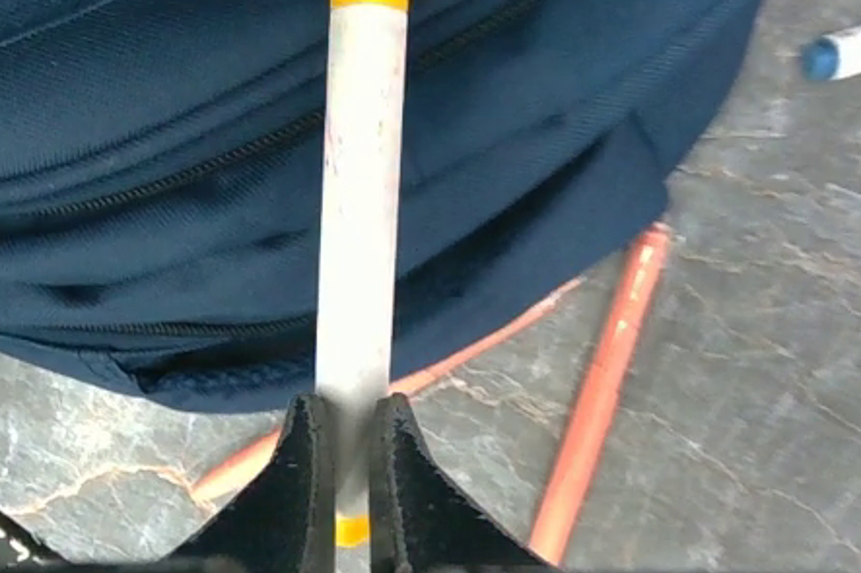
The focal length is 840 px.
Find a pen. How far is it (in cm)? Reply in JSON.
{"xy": [364, 138], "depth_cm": 13.6}
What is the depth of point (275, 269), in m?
0.175
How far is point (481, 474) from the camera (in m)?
0.275
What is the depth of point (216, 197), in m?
0.165
